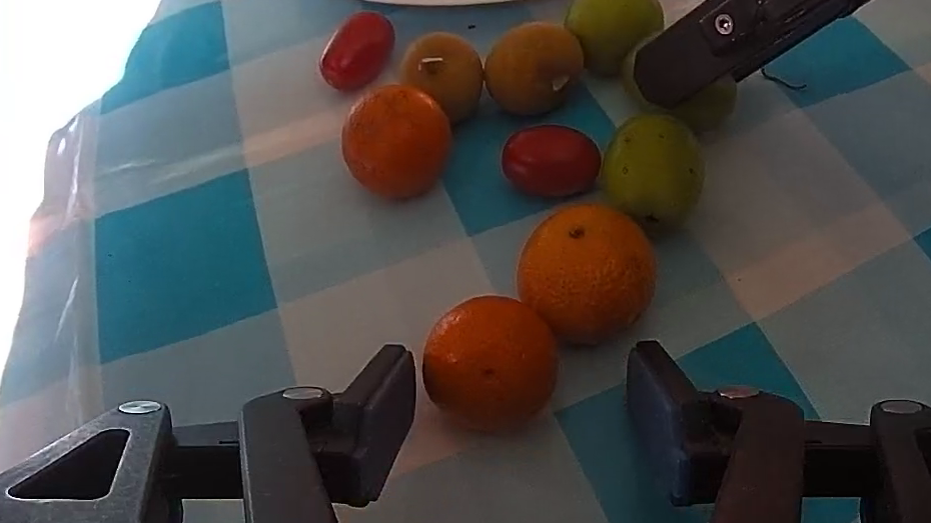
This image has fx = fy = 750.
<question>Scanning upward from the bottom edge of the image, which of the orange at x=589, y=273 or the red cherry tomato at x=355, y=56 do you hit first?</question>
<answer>The orange.</answer>
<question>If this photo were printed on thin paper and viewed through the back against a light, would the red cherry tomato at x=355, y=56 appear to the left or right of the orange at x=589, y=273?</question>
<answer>Right.</answer>
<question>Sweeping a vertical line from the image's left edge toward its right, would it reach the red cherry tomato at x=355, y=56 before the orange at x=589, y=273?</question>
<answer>Yes.</answer>
